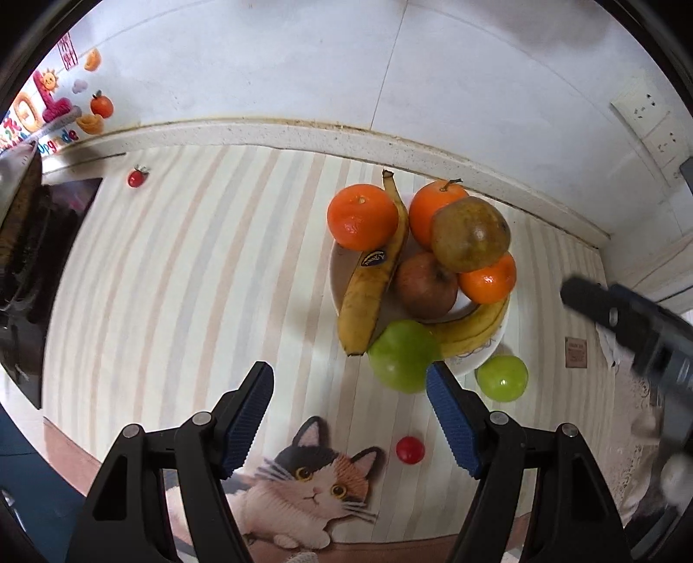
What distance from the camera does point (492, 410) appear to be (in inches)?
10.33

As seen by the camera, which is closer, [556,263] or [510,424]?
[510,424]

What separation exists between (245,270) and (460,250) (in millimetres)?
214

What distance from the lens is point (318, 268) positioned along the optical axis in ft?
0.937

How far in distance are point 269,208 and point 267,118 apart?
134 millimetres

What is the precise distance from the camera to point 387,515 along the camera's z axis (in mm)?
212

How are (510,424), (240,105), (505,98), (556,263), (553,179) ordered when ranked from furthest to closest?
1. (556,263)
2. (553,179)
3. (240,105)
4. (505,98)
5. (510,424)

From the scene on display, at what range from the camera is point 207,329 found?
248mm

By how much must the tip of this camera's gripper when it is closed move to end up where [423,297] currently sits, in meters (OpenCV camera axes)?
(0.066, -0.032, 0.096)

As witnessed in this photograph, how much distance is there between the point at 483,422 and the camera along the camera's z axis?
0.234ft

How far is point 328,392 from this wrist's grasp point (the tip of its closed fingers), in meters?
0.134

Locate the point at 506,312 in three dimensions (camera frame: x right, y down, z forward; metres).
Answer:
(0.174, 0.020, 0.258)

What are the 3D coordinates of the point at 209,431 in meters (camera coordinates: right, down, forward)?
(-0.043, 0.043, 0.067)

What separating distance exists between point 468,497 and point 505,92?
0.478 metres

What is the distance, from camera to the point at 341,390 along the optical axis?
25.0 cm

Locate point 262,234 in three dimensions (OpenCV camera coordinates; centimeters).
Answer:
(-9.9, -6.8, 28.8)

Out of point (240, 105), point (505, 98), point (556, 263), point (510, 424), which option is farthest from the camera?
point (556, 263)

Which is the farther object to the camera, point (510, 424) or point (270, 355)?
point (270, 355)

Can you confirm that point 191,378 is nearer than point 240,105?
Yes

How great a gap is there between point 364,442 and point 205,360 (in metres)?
0.182

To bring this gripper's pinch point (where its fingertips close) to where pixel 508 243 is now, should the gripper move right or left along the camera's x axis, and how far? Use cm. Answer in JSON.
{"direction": "right", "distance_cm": 12.5}

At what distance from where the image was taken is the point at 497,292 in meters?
0.223

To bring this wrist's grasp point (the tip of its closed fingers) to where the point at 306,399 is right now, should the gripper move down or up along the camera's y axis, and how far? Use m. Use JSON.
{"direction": "down", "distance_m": 0.067}

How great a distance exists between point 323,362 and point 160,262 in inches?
8.92

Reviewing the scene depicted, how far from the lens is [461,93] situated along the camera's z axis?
0.726 feet

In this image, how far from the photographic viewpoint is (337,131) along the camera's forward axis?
0.299 m

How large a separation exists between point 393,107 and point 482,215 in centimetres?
19.8
